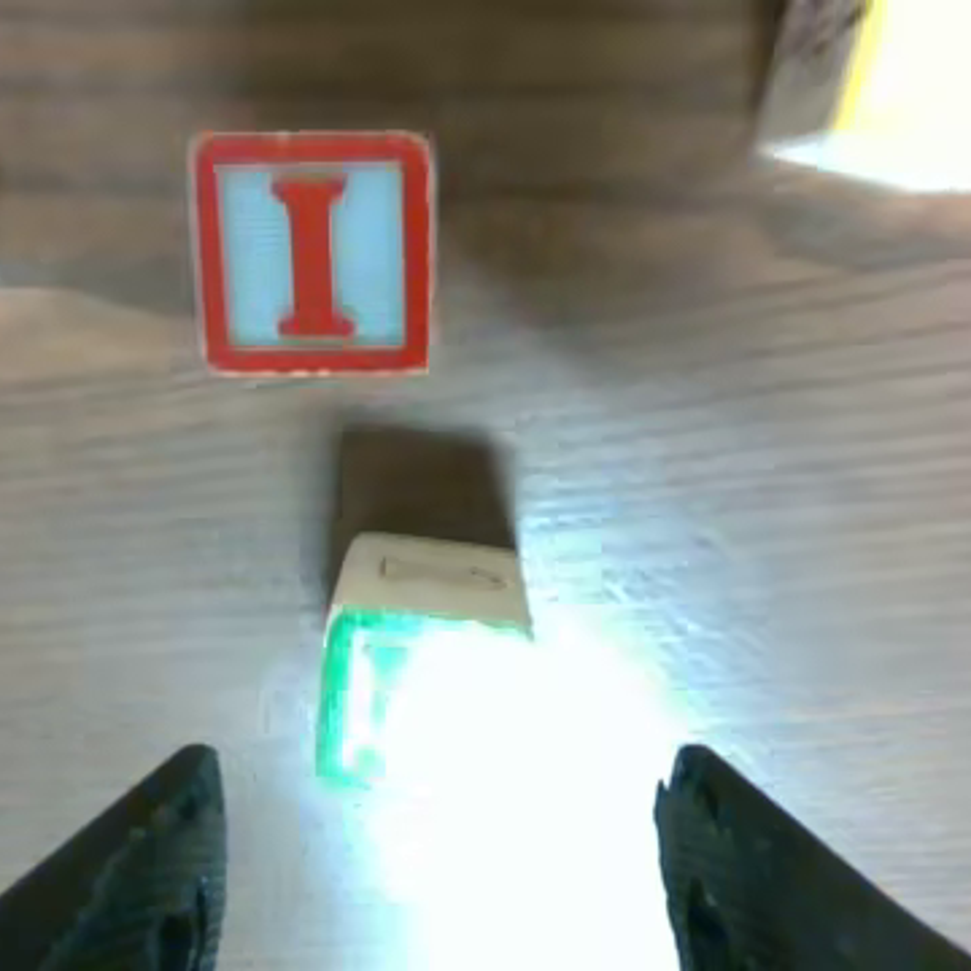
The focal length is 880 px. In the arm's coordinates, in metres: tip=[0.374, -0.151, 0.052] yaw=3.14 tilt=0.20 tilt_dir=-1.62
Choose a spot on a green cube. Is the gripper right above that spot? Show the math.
Green cube: at (408, 662)
Where the gripper would land: (426, 665)
Offset right in the image ≈ -0.002 m
Offset up in the image ≈ 0.000 m
Image right, in the arm's axes = (cos(yaw), sin(yaw)) = (cos(3.14), sin(3.14)) = (-1.000, 0.002)
Image up, in the arm's axes = (-sin(yaw), cos(yaw)) = (-0.002, -1.000)
Move = offset right × image right + offset up × image up = -0.002 × (-1.000, 0.002) + 0.000 × (-0.002, -1.000) = (0.002, 0.000) m
New position = tip + move = (0.374, -0.151) + (0.002, 0.000) = (0.376, -0.151) m
Length of the move = √(0.002² + 0.000²) = 0.002 m
Lined up (within 0.02 m)? 0.002 < 0.02, so yes
